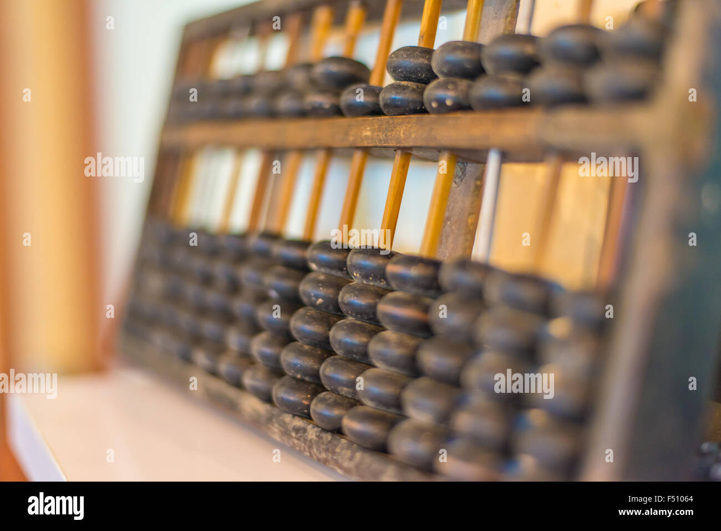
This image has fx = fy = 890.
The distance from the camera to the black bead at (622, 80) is 24.2 centimetres.
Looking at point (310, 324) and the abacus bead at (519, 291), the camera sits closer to the abacus bead at (519, 291).
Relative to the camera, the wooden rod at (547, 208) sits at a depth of 26.5 centimetres.
